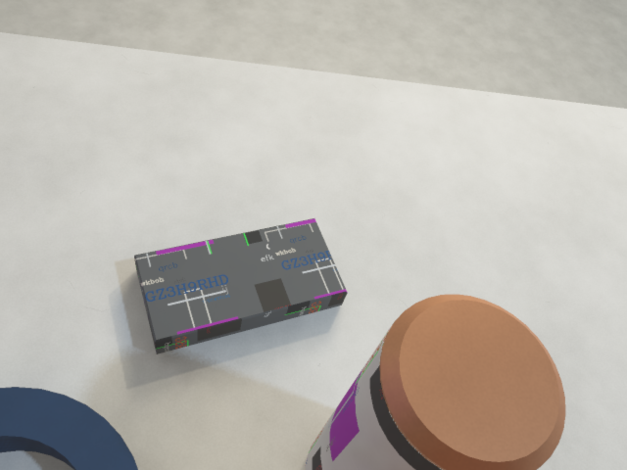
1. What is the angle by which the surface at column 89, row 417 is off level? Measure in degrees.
approximately 0°
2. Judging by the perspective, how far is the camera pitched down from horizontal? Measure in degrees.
approximately 54°
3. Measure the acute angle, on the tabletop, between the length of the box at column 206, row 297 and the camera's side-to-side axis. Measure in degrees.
approximately 21°
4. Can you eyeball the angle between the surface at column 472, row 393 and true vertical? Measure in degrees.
approximately 90°
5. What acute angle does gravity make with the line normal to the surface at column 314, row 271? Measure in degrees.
approximately 0°
